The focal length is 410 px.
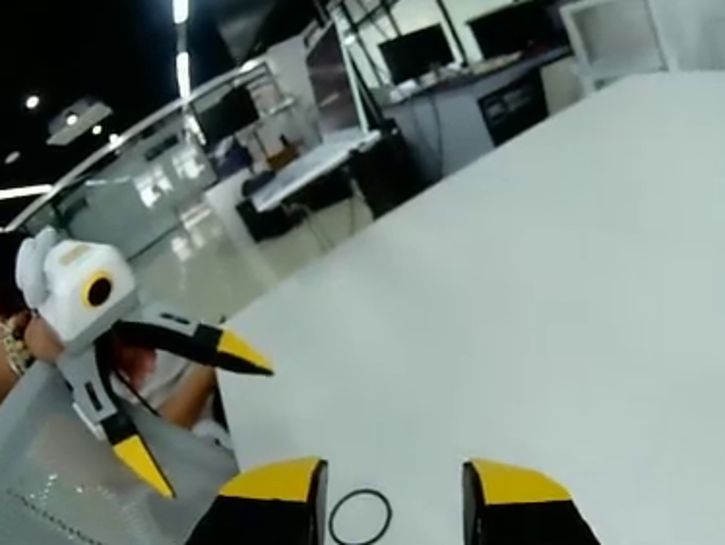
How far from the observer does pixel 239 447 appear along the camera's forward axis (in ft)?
1.098

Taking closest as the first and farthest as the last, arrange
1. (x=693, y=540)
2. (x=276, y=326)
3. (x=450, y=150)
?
(x=693, y=540)
(x=276, y=326)
(x=450, y=150)

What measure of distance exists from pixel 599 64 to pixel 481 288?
64.14 inches

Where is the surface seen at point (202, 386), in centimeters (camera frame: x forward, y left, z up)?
(72.3, 30.7, -21.9)

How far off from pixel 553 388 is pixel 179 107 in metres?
5.112

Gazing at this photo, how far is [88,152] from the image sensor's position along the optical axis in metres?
4.208

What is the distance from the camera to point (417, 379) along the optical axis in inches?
12.39

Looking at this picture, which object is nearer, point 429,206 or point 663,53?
point 429,206

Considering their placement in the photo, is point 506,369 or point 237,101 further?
point 237,101

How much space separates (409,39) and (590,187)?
2346 millimetres

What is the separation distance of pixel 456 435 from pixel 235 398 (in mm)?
250

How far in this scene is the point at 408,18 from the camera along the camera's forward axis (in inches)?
142.24

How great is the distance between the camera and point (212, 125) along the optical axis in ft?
10.830

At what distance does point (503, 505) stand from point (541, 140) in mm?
727

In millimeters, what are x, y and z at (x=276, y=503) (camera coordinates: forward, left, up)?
(81, 20, -52)

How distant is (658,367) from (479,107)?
6.473 ft

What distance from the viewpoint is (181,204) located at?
14.834 feet

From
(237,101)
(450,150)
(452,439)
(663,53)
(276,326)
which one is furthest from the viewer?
(237,101)

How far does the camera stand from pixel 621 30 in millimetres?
1209

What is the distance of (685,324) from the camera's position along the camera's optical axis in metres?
0.219

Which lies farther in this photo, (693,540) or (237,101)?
(237,101)

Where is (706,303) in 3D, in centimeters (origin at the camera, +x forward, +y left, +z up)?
(22.1, -24.8, -2.5)

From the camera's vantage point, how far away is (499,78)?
1.875 meters
